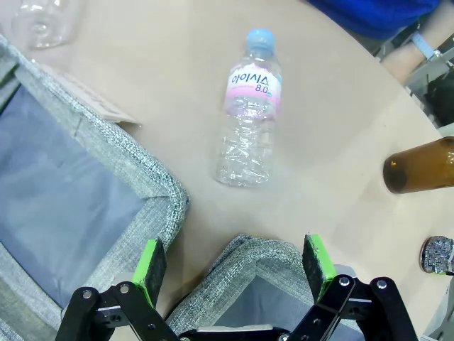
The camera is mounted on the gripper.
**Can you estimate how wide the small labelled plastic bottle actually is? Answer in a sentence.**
The small labelled plastic bottle is approximately 5.2 cm in width.

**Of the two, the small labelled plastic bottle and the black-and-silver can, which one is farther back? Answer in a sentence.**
Of the small labelled plastic bottle and the black-and-silver can, the more distant from the viewpoint is the black-and-silver can.

